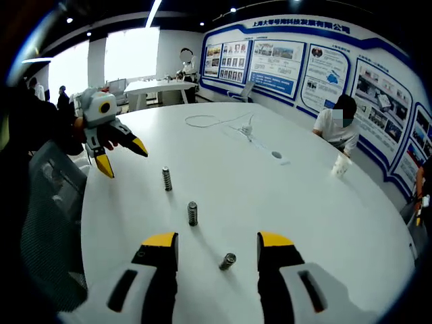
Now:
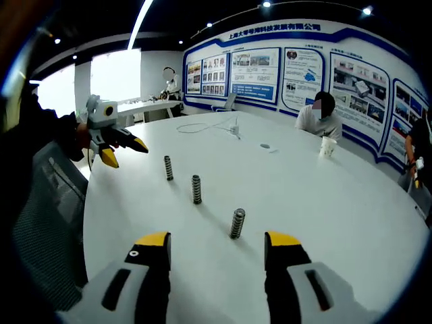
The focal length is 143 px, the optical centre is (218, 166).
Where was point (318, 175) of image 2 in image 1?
[325, 200]
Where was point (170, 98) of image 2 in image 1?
[185, 80]
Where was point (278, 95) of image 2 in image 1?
[297, 91]
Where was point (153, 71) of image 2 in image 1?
[171, 50]
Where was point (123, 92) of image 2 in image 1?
[137, 70]
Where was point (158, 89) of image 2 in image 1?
[174, 68]
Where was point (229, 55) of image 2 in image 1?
[251, 42]
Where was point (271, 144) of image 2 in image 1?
[283, 153]
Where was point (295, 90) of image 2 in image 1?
[316, 89]
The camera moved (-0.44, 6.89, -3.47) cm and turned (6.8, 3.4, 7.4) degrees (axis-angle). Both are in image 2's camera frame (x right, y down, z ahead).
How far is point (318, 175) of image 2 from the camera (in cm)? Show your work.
In image 1: (325, 200)
Lens distortion: too large to triangulate
Depth: about 35.9 cm
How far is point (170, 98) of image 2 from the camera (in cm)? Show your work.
In image 1: (185, 80)
Lens distortion: too large to triangulate
Depth: about 262.0 cm
